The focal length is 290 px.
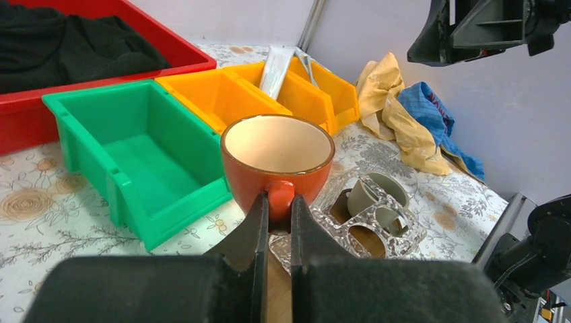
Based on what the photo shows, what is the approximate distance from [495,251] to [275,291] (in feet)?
1.278

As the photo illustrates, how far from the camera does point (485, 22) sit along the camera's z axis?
0.973 feet

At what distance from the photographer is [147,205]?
31.9cm

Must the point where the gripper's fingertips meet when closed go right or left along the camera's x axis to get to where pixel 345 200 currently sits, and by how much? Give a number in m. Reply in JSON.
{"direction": "right", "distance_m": 0.080}

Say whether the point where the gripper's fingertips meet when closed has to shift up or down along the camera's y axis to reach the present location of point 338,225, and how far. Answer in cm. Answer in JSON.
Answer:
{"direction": "down", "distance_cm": 3.3}

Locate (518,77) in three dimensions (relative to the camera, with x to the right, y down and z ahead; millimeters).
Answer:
(495, -187, 611)

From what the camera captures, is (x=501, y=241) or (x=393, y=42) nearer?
(x=501, y=241)

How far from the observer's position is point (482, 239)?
483 millimetres

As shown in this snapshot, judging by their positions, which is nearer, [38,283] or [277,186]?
[277,186]

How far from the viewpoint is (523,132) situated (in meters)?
0.627

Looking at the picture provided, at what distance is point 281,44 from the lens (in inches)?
36.03

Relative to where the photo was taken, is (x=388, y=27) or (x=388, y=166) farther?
(x=388, y=27)

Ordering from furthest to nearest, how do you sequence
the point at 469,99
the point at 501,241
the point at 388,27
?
the point at 388,27 → the point at 469,99 → the point at 501,241

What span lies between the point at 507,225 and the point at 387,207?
406 mm

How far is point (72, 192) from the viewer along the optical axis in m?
0.304

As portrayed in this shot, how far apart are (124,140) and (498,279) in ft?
1.791

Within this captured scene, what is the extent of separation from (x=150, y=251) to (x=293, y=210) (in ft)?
0.734

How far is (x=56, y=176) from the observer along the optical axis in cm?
31.1

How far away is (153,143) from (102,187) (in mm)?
110

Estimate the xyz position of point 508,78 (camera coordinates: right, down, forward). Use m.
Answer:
(0.482, -0.188, 0.623)

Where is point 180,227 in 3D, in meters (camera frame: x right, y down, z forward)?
(-0.104, 0.061, 0.283)

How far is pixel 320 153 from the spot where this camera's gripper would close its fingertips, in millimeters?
37

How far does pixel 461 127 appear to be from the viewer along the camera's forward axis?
706 millimetres

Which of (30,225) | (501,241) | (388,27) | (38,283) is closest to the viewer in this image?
(38,283)

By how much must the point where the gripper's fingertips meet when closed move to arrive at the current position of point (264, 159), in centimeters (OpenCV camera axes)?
(-1.1, -2.2, 2.7)

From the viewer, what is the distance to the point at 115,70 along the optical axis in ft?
1.146

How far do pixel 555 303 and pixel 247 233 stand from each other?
554mm
